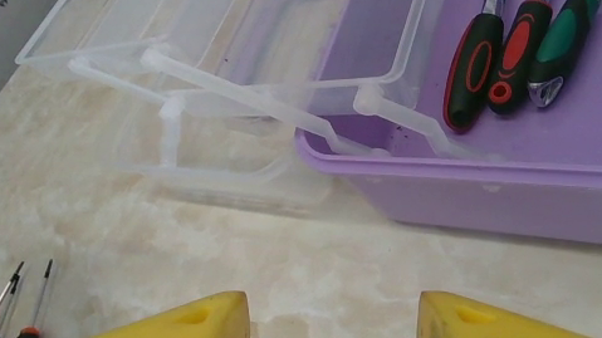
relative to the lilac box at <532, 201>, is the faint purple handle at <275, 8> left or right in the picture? Left
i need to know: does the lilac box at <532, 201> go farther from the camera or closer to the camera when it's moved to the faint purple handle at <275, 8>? Farther
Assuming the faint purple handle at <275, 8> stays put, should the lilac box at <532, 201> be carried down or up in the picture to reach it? Up
